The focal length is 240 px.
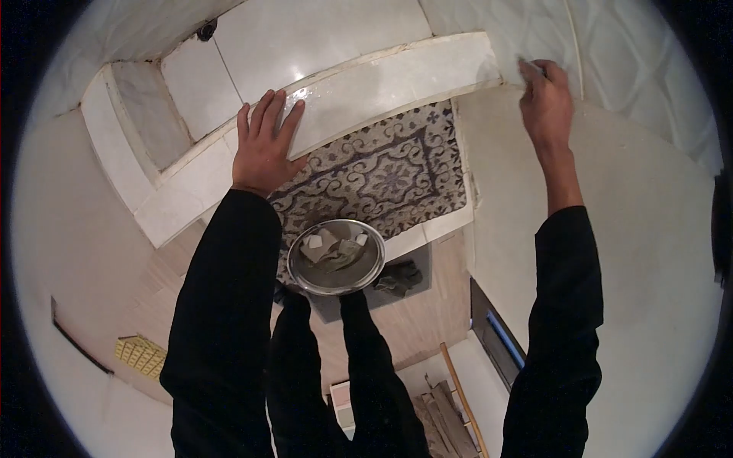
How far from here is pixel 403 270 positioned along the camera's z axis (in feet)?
3.048

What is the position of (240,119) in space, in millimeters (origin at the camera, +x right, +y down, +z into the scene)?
(-191, -160, 281)

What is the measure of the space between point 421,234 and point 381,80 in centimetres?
55.9

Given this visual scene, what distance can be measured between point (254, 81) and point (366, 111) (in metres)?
0.311

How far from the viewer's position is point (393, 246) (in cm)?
77.6

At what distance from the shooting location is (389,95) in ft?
1.055

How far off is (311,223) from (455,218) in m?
0.478

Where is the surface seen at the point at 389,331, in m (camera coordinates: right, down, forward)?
(0.109, 0.594, 1.273)

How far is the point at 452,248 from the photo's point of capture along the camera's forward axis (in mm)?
1037

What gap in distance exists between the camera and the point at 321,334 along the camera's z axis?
1.184 meters

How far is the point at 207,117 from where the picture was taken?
410mm

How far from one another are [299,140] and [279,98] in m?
0.074

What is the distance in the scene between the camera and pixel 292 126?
290mm

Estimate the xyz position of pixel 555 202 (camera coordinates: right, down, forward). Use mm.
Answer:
(234, -33, 228)

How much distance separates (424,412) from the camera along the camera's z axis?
3.997 feet

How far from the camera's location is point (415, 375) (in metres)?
1.572
